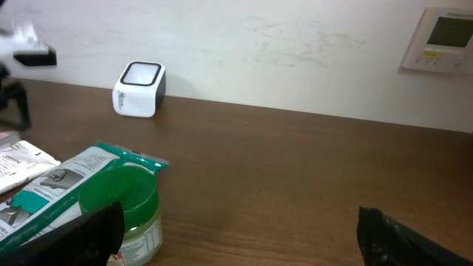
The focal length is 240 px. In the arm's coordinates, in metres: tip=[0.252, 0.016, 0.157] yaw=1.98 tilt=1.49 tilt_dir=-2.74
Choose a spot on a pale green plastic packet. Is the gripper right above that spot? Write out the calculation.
Pale green plastic packet: at (48, 195)
Where the gripper would land: below the image
Error right in the image: about -0.212 m
Error up in the image: about 0.144 m
Image right, in the arm's axes = (cos(yaw), sin(yaw)) = (cos(1.98), sin(1.98)) = (-0.398, 0.917)
Image up, in the arm's axes = (-sin(yaw), cos(yaw)) = (-0.917, -0.398)
Move = error right * image right + error up * image up = -0.212 * (-0.398, 0.917) + 0.144 * (-0.917, -0.398) = (-0.048, -0.252) m
Target = tip + move = (0.252, 0.016) + (-0.048, -0.252) = (0.204, -0.236) m
Distance to move = sqrt((-0.048)^2 + (-0.252)^2) = 0.257 m
Lined up (within 0.02 m)? 0.257 >= 0.02, so no
